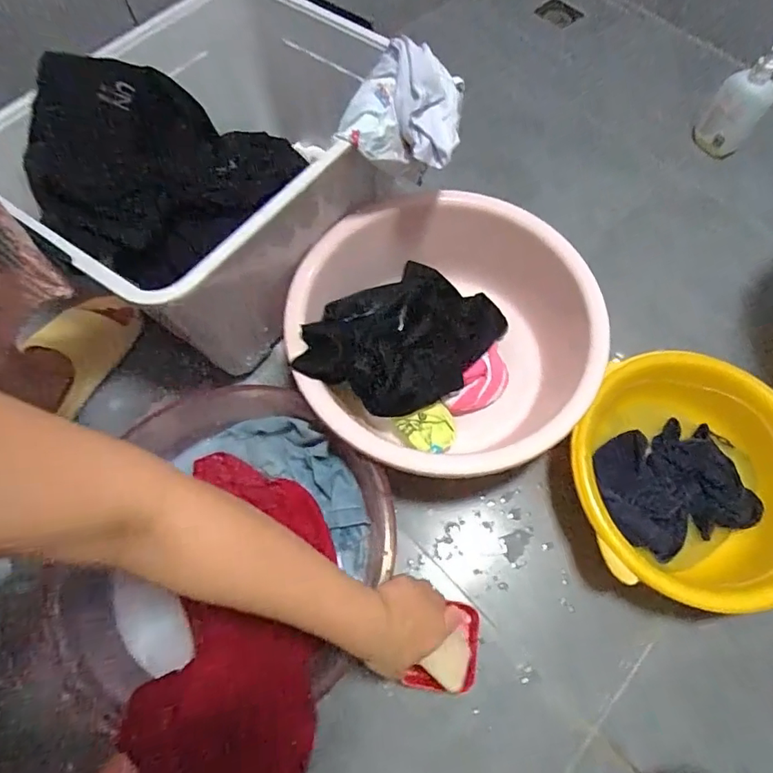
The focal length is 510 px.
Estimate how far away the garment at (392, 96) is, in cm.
59.1
